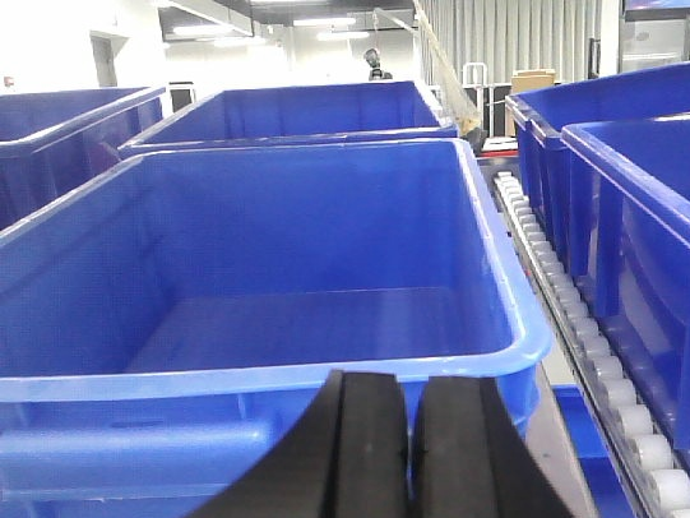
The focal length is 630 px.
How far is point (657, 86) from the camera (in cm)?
95.2
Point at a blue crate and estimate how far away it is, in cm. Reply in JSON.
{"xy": [380, 109], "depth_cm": 109.6}
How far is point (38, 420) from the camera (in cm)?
23.5
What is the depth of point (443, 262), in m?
0.651
